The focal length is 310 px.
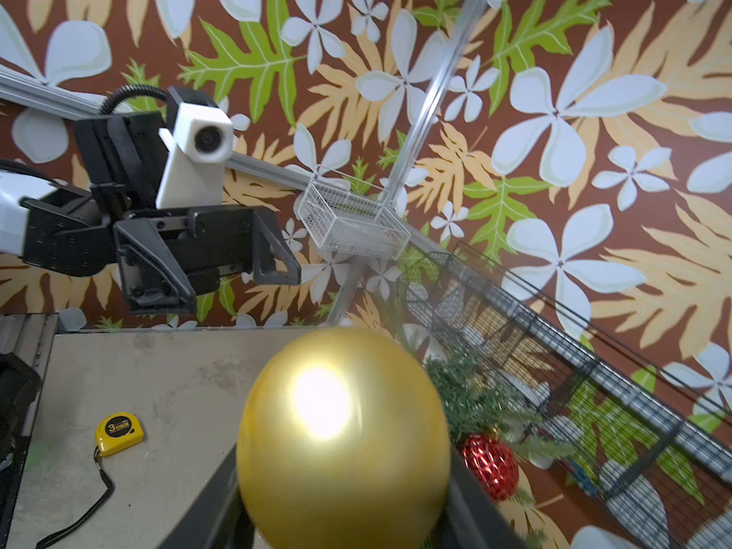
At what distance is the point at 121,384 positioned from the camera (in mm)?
536

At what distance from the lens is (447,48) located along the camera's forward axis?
2.630 ft

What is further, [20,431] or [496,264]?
[496,264]

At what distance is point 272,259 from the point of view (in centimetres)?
28.2

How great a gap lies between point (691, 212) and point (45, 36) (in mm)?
965

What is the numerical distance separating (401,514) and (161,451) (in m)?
0.585

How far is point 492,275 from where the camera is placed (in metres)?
0.703

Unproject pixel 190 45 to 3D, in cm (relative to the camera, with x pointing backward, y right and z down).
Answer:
(-49.8, -30.2, -36.4)

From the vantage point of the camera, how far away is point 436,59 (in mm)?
805

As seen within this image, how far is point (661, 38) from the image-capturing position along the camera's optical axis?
53.0cm

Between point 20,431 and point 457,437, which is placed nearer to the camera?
point 457,437

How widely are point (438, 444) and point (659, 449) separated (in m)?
0.620

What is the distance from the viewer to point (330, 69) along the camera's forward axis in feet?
2.168

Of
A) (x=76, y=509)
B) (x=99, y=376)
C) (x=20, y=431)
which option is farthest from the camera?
(x=99, y=376)

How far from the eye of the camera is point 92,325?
636 mm

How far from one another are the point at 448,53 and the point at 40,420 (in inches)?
42.78

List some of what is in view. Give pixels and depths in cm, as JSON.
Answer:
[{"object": "gold ornament", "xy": [342, 437], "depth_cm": 6.5}]

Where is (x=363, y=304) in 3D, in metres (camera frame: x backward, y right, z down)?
(-1.007, -0.011, 0.090)
